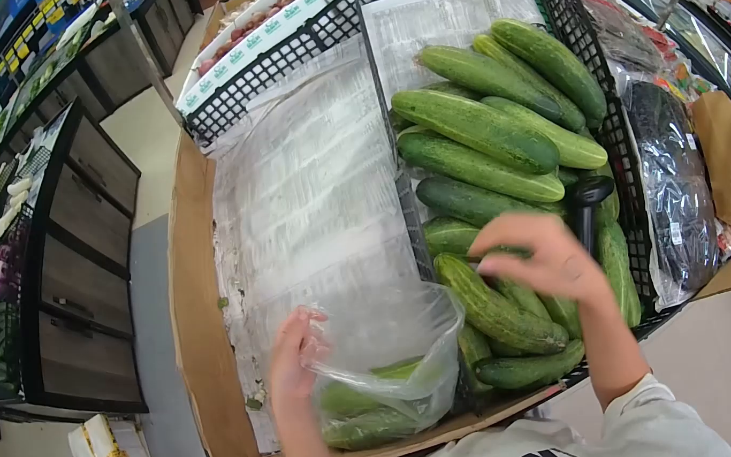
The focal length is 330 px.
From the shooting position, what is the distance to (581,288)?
0.235m

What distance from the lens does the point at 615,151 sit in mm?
435

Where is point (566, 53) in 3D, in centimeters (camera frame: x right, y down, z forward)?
(28.5, -27.1, 37.6)

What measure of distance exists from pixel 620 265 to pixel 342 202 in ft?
1.485

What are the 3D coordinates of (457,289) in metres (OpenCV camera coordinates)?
(0.112, 0.076, 0.392)

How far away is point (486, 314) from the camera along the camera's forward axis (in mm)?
393

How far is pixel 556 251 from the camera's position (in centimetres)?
23.5

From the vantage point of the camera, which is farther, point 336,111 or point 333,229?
point 336,111

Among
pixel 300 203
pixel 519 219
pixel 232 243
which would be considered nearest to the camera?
pixel 519 219

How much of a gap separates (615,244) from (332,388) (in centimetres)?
47.0

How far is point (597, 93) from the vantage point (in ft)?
1.243

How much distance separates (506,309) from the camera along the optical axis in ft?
1.296

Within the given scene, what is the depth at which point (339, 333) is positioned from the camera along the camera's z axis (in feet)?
1.522

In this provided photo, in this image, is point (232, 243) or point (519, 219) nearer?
point (519, 219)

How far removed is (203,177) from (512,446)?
32.02 inches

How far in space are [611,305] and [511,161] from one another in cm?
20.4

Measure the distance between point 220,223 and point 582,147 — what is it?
0.732m

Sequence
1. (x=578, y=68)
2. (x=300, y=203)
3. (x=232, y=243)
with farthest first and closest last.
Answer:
(x=232, y=243) → (x=300, y=203) → (x=578, y=68)

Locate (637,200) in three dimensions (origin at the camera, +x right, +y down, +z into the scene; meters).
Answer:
(0.435, -0.050, 0.400)

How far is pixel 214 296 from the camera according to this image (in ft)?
2.059

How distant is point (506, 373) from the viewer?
39.6 centimetres

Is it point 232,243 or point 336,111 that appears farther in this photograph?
point 232,243

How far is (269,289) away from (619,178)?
65.8cm
